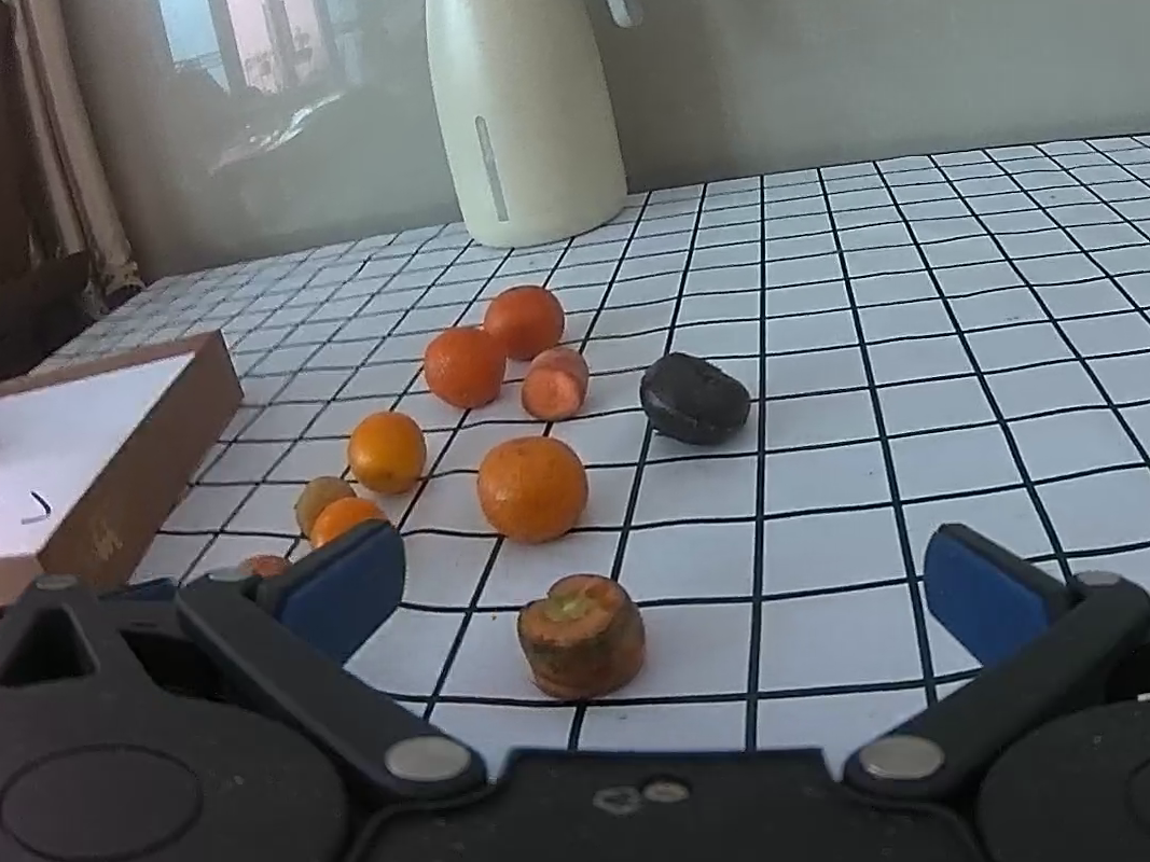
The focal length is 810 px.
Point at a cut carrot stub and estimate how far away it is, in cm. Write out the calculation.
Pixel: (557, 378)
Endpoints: (552, 420), (557, 347)
Apparent span = √((557 − 552)² + (420 − 347)²) = 73 px
True span ≈ 3.3 cm
Distance = focal length × true span ÷ apparent span = 810 × 3.3 ÷ 73 = 36.6 cm
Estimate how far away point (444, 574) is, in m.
0.27
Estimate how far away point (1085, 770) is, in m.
0.05
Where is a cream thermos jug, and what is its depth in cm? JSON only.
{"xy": [515, 72], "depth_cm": 54.8}
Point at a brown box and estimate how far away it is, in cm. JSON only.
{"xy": [0, 485], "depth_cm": 38.2}
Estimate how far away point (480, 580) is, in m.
0.27
